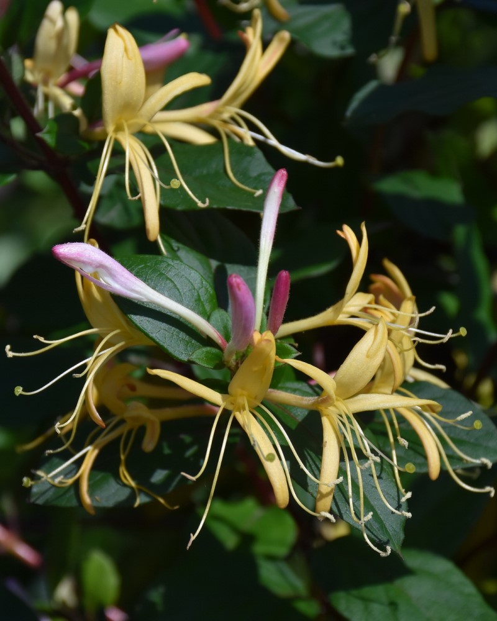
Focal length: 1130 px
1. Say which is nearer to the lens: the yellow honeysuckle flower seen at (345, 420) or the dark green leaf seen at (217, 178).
It looks like the yellow honeysuckle flower is nearer.
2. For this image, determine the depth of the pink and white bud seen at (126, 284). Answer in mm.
Its depth is about 223 millimeters.
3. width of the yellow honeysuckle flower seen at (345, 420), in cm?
Around 3.2 centimeters, I'd say.
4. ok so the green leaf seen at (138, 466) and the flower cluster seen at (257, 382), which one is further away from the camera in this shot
The green leaf.
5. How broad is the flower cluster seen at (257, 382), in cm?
Probably around 9.8 centimeters.
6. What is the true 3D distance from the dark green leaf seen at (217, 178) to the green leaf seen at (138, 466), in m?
My estimate is 0.068 meters.
